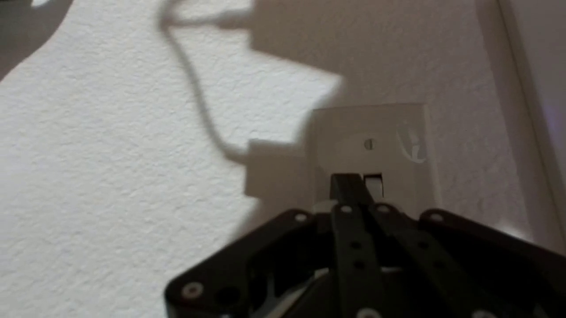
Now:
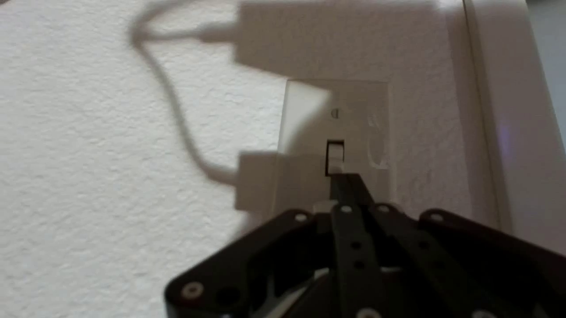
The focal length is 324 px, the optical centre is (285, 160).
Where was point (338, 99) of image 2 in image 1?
[370, 127]
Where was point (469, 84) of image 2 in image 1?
[515, 96]
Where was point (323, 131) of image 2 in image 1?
[358, 165]
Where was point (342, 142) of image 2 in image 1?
[380, 175]
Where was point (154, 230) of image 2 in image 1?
hidden
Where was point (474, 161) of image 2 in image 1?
[530, 185]
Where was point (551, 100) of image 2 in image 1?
out of view
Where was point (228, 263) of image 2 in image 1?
on the gripper
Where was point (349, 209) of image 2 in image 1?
on the gripper
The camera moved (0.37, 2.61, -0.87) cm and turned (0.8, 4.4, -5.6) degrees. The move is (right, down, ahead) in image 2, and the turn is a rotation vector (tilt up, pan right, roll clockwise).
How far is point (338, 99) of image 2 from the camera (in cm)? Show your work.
Match in image 1: (370, 127)
Lens distortion: small
Corrected for the turn = (370, 127) rotated by (-0.8, -4.4, 5.6) degrees = (346, 139)
Shift in y = 139 - 99 = 40 px
Pixels from centre = 139 - 160 = -21 px
Depth = (focal length × move down - pixels from centre × move ahead) / shift = (324 × 2.61 - (-21) × (-0.87)) / 40 = (845.64 - 18.27) / 40 = 827.37 / 40 = 20.7 cm
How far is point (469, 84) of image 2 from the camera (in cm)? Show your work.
Match in image 1: (515, 96)
Lens distortion: small
Corrected for the turn = (515, 96) rotated by (-0.8, -4.4, 5.6) degrees = (484, 124)
Shift in y = 124 - 84 = 40 px
Pixels from centre = 124 - 160 = -36 px
Depth = (focal length × move down - pixels from centre × move ahead) / shift = (324 × 2.61 - (-36) × (-0.87)) / 40 = (845.64 - 31.32) / 40 = 814.32 / 40 = 20.4 cm
